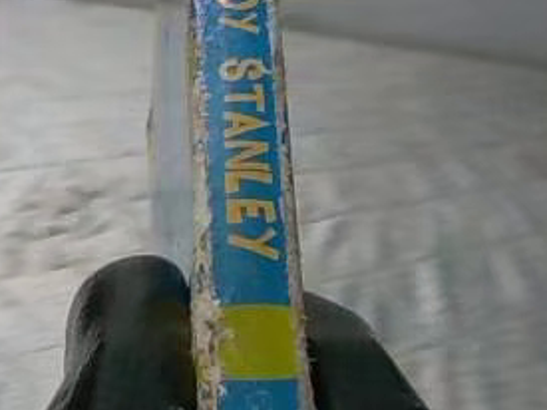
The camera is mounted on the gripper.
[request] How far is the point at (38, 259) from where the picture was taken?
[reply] 59.3 cm
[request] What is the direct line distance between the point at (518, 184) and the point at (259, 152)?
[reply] 87.2 cm
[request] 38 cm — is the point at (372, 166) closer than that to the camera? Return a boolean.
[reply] false
